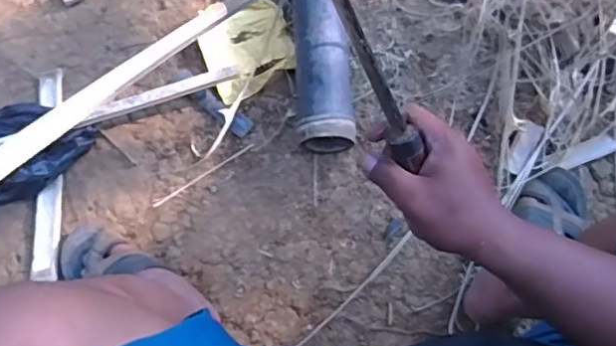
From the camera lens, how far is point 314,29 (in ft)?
3.010

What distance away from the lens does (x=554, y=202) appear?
0.861m

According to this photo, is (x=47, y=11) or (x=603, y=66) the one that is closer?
(x=603, y=66)

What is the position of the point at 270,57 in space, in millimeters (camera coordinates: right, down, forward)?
(-64, -206, 1001)

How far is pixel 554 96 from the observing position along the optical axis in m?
0.906

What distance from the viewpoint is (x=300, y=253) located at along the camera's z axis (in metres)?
0.927

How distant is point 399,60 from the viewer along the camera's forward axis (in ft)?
3.302

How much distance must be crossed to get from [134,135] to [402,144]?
2.303 ft

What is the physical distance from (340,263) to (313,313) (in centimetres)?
8.8

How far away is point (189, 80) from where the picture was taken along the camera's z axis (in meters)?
0.975

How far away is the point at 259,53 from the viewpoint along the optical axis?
101.8cm

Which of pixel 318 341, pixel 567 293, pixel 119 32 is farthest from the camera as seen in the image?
pixel 119 32

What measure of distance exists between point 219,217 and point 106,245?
17.2 centimetres

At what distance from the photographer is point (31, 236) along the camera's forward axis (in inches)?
38.85

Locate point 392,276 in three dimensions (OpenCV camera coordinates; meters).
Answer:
(0.136, 0.165, 0.882)

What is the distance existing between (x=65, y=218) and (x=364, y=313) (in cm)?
51.5

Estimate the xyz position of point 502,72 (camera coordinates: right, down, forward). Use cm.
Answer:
(34.8, -18.1, 95.6)

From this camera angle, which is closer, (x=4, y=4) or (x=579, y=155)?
(x=579, y=155)

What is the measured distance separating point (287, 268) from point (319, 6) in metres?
0.439

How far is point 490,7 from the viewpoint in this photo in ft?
3.171

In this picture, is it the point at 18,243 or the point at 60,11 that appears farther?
the point at 60,11

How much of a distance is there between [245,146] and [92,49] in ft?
1.134

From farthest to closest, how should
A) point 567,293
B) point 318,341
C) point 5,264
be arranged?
point 5,264 → point 318,341 → point 567,293
